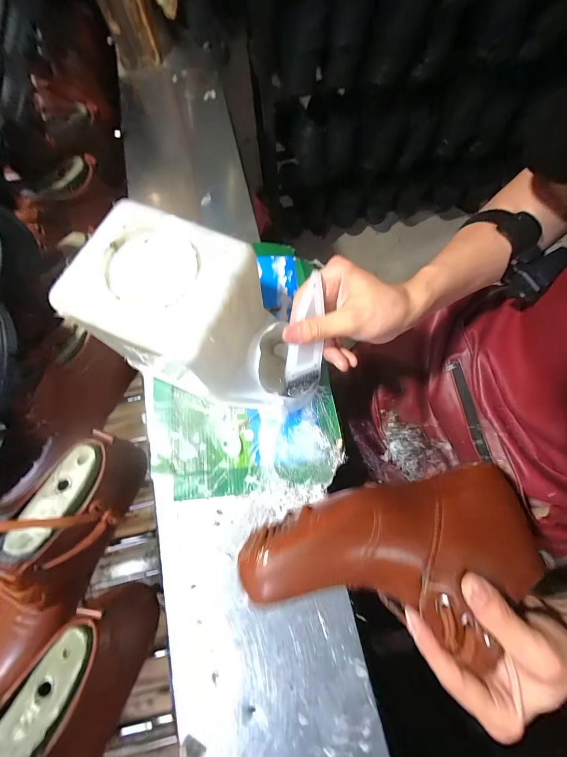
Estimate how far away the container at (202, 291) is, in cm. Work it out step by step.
Endpoints: (65, 268), (320, 376)
Physical span: about 30.4 cm
Span in pixels = sqrt((320 - 65)^2 + (376 - 268)^2) = 277 px
Focal length: about 280 px
Distance from the camera = focal length * physical span / span in pixels = 280 * 30.4 / 277 = 30.7 cm
